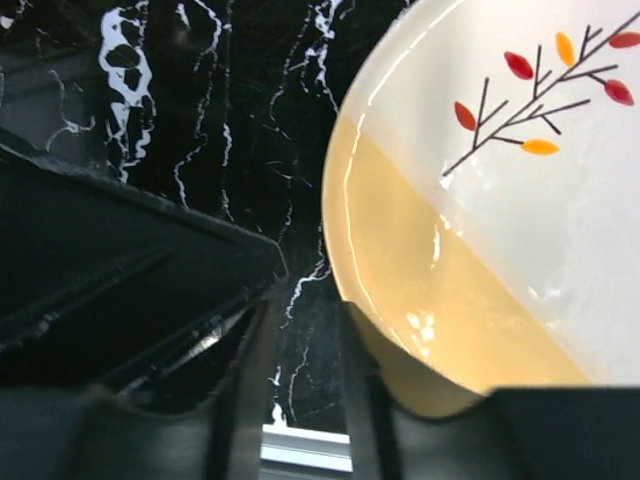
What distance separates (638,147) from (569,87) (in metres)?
0.036

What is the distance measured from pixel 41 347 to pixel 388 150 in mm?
149

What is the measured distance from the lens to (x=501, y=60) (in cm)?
18.6

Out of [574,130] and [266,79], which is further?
[266,79]

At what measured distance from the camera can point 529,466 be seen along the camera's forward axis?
0.031 metres

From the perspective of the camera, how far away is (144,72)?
0.699ft

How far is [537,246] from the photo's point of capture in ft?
0.640

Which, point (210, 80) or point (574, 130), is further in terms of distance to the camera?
point (210, 80)

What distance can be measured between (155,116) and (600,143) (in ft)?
0.639

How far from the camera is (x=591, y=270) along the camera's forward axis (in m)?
0.194

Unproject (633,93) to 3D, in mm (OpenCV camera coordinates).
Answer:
(123, -57, 180)

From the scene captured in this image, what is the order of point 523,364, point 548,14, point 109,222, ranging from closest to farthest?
point 109,222 < point 548,14 < point 523,364

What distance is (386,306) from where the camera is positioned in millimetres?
209

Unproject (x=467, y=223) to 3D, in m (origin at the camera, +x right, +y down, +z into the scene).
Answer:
(0.064, -0.007, 0.197)

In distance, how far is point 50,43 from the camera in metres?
0.217

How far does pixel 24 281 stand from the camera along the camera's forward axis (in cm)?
8.7

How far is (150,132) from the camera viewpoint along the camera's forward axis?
0.218 meters

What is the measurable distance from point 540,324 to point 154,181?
0.629ft

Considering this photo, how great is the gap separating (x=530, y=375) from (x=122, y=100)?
230 mm

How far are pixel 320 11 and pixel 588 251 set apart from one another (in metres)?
0.154

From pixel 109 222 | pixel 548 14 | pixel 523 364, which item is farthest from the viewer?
pixel 523 364

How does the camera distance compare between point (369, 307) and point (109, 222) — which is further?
point (369, 307)

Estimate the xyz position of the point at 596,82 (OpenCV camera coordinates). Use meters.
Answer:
(0.109, -0.062, 0.182)
